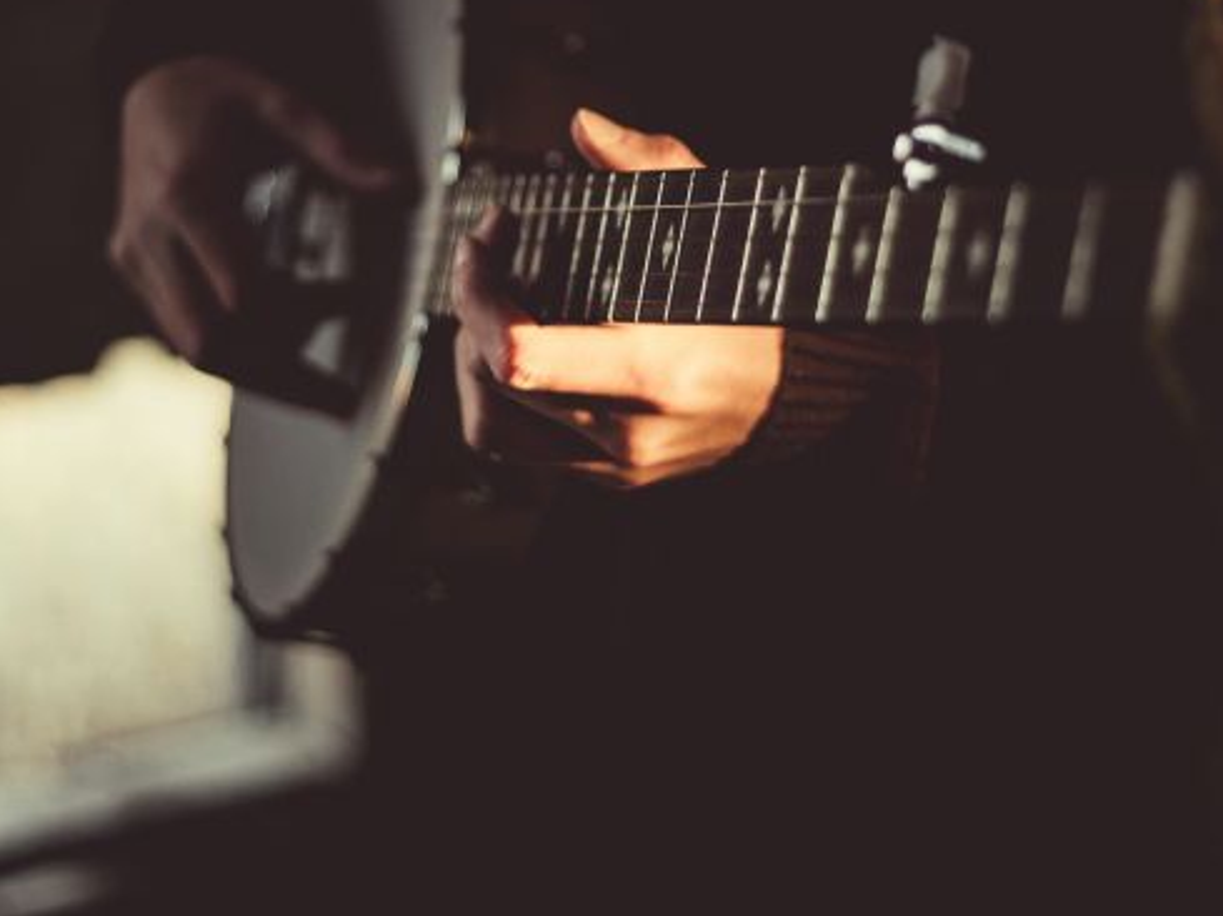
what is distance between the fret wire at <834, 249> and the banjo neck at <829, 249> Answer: 0.2 centimetres.
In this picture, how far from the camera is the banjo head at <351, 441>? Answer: 61.9 centimetres.
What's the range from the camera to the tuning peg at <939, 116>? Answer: 43.6 centimetres.
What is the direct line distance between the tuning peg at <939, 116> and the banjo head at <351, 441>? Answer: 28.6 centimetres.
